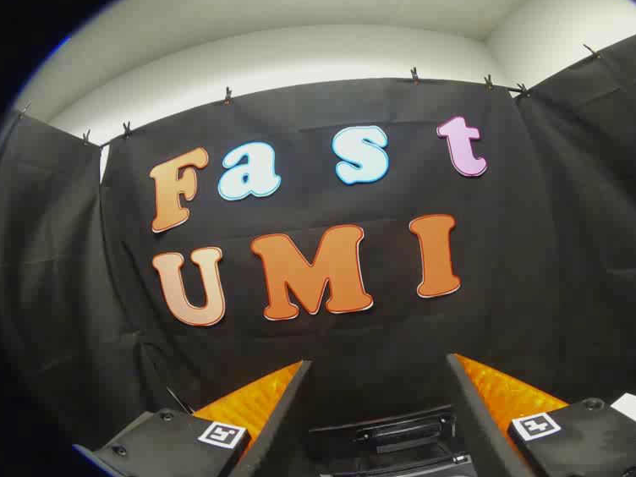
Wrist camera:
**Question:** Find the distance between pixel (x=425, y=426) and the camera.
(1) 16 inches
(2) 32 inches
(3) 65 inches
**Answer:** (1) 16 inches

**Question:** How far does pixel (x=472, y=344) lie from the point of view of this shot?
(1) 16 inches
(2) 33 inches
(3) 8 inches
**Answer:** (2) 33 inches

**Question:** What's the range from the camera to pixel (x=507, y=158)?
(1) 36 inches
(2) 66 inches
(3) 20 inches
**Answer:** (1) 36 inches

